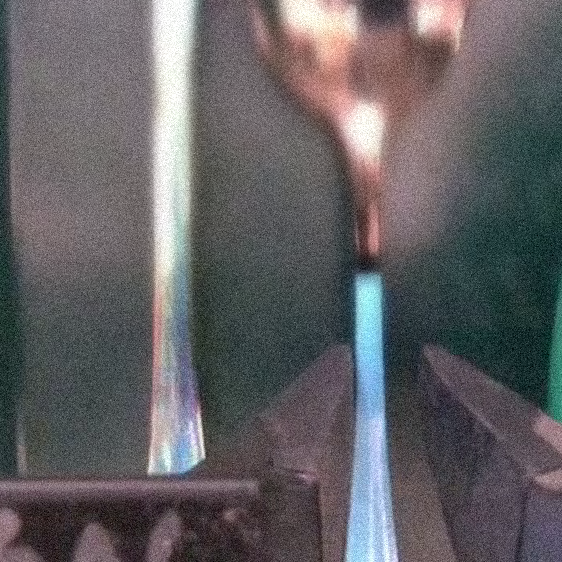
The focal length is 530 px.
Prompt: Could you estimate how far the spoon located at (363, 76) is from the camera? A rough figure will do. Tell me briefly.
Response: Depth: 10 cm.

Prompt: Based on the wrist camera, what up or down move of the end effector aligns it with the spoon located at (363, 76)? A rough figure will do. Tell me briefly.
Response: Looks like 6 cm up.

